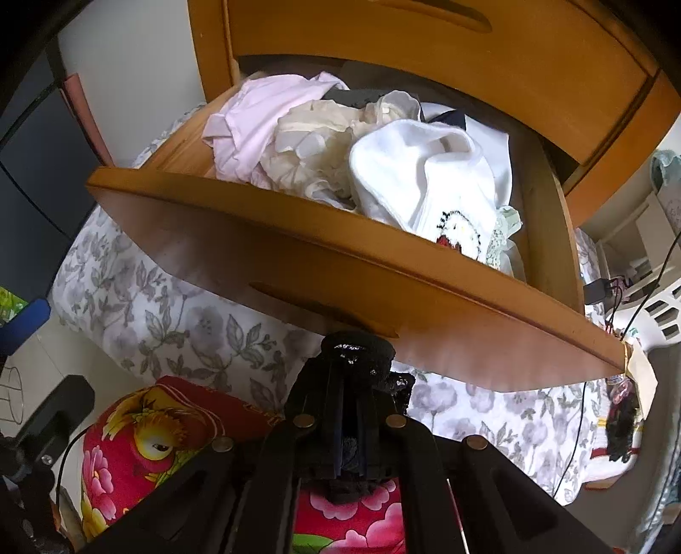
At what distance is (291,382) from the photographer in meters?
0.32

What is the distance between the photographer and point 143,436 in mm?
141

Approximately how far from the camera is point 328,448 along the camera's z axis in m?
0.07

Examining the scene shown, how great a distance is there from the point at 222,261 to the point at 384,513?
0.702 ft

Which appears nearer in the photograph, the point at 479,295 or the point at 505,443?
the point at 479,295

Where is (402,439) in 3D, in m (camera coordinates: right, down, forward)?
(0.016, 0.040, 0.067)

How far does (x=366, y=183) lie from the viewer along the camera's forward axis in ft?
0.36

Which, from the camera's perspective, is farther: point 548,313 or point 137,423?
point 137,423

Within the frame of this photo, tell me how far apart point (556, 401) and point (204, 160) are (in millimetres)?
613

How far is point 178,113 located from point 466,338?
0.94 m

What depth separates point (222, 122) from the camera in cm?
15.9

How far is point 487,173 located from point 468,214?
0.05 meters

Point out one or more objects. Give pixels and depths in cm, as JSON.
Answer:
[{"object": "drawer", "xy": [340, 273], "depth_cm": 10.9}]

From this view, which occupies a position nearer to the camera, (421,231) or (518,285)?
(518,285)

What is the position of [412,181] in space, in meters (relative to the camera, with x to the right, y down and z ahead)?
(0.036, -0.065, 0.131)

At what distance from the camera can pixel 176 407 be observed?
188 millimetres

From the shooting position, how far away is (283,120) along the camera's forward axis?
15.1 centimetres

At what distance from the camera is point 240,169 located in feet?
0.59
